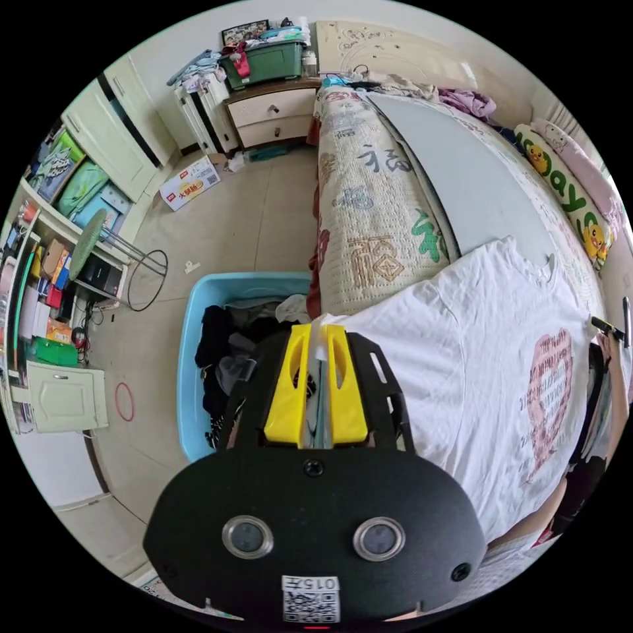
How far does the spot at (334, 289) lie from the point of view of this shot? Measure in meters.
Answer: approx. 0.289m
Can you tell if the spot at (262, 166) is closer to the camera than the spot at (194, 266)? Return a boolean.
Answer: false
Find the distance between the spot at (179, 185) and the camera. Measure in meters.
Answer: approx. 0.850m
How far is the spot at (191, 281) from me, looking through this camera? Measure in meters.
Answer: approx. 0.857m
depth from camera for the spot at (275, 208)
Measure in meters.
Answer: approx. 0.935m
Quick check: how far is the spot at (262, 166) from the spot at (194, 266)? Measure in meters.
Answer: approx. 0.898m
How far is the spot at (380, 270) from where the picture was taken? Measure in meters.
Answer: approx. 0.264m
